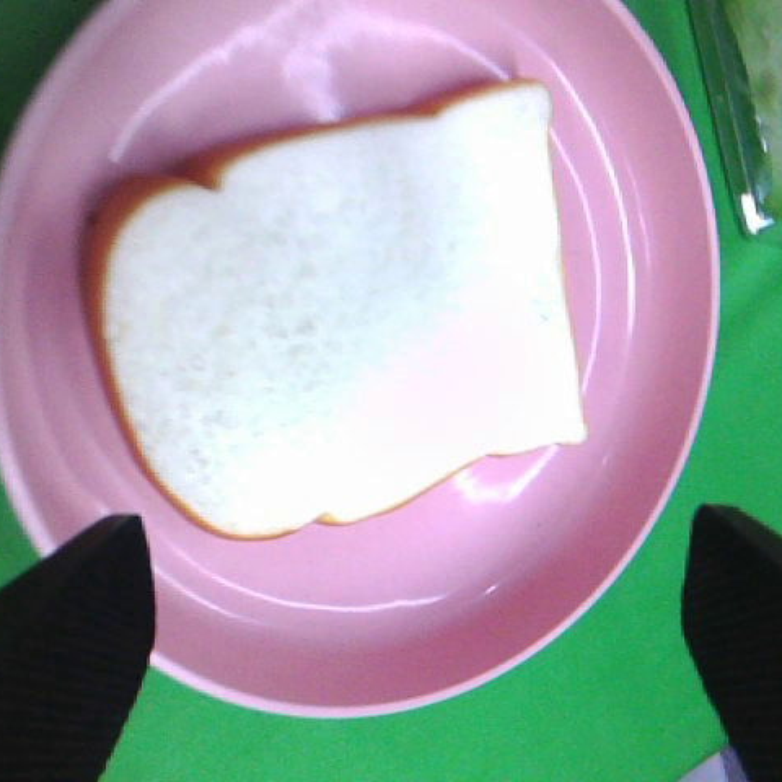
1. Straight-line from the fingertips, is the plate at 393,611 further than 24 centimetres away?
no
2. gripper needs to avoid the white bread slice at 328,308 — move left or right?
right
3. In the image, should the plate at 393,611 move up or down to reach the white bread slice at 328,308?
up
